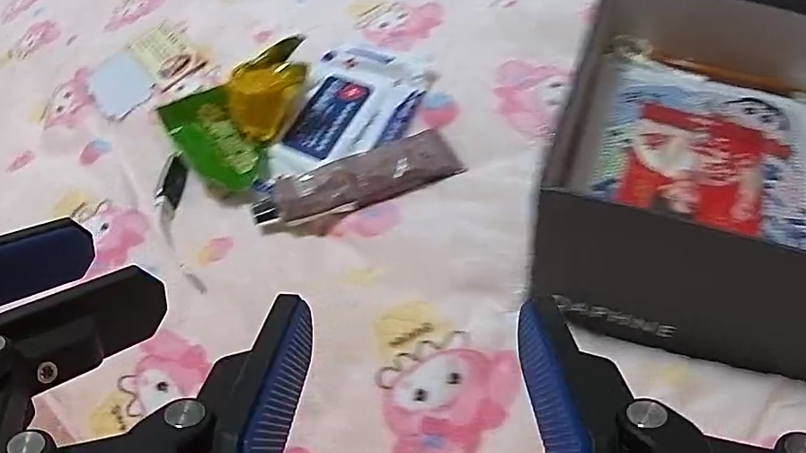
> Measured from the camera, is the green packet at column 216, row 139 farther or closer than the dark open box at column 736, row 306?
farther
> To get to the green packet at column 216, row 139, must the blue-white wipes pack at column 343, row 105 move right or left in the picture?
left
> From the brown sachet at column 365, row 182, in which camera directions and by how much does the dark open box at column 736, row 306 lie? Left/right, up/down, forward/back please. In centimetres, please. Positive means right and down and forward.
18.7, 5.6, -14.1
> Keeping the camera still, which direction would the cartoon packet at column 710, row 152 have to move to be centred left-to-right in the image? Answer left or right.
left
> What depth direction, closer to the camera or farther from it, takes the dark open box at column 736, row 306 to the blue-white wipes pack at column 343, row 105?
farther
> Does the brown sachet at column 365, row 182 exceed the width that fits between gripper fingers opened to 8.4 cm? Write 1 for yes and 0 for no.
0
